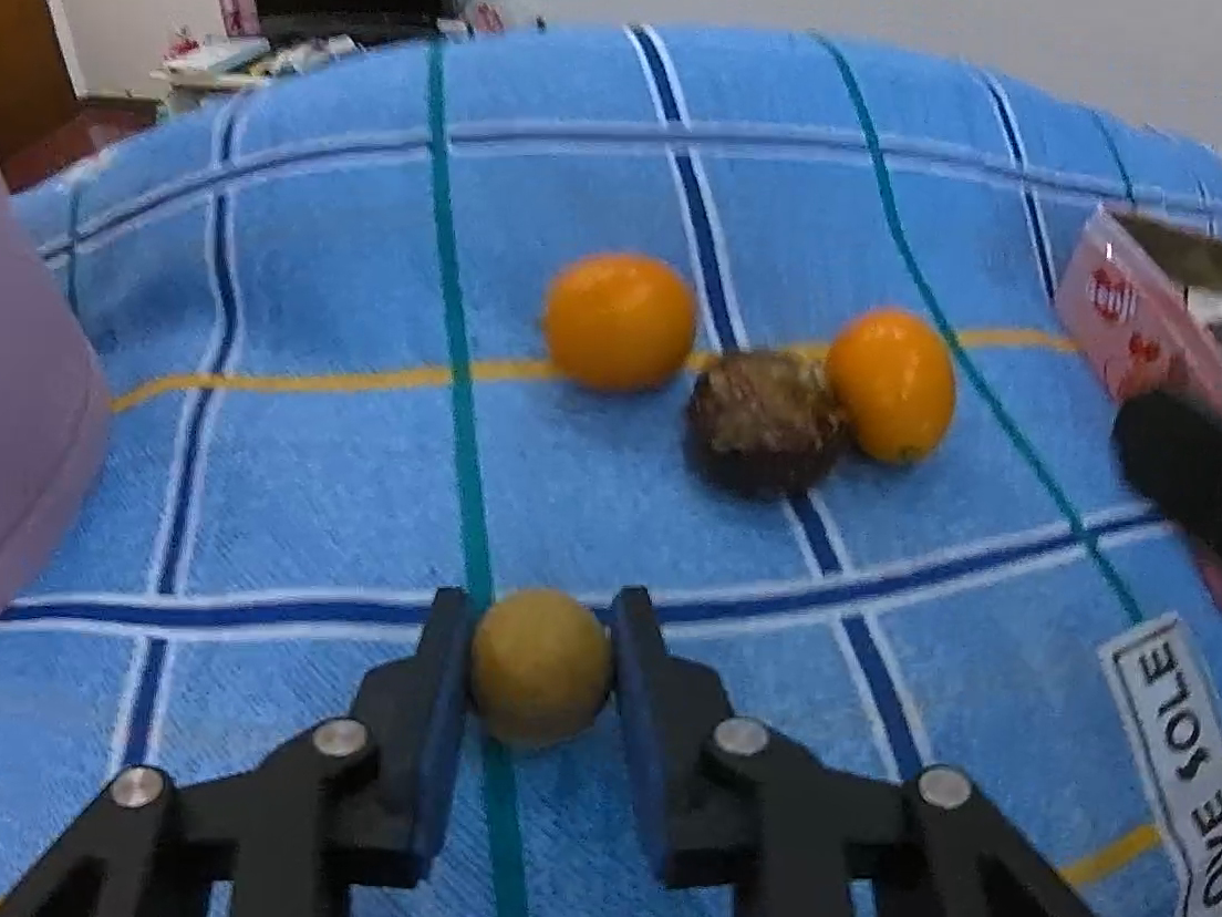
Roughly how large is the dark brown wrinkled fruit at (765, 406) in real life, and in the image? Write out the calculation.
Physical span: about 3.6 cm
Edge pixels: (765, 349), (765, 500)
Apparent span = 500 - 349 = 151 px
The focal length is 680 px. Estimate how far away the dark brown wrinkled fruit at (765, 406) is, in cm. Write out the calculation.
Depth = focal length * physical span / apparent span = 680 * 3.6 / 151 = 16.2 cm
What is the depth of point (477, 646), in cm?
10.8
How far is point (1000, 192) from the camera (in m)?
0.215
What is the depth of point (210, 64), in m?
1.589
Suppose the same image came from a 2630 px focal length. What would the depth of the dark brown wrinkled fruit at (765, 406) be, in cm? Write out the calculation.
Depth = focal length * physical span / apparent span = 2630 * 3.6 / 151 = 62.7 cm
